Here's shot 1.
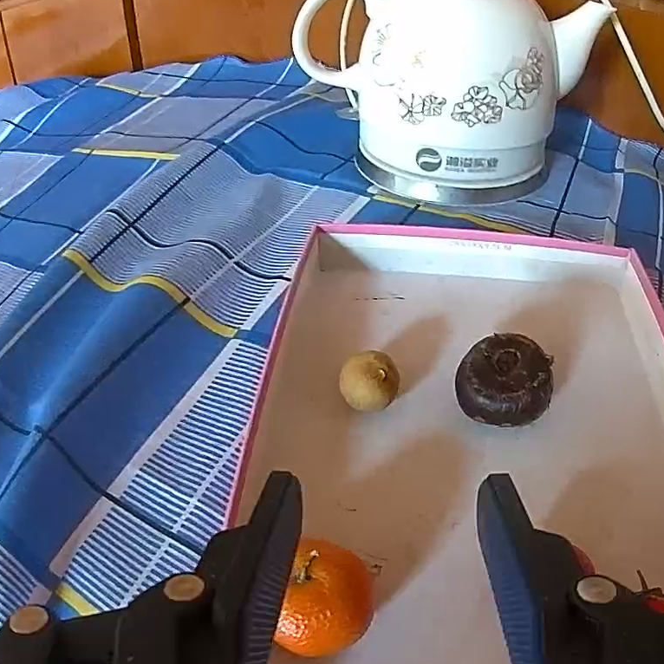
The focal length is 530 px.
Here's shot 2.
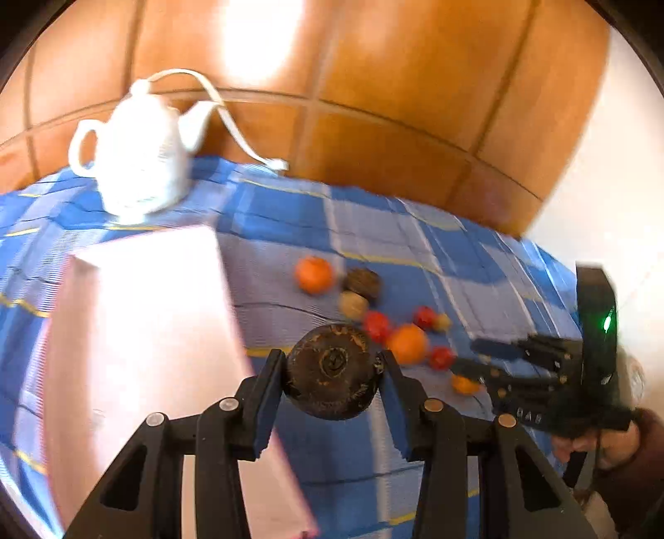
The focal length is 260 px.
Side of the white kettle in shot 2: left.
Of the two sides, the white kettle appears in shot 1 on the right.
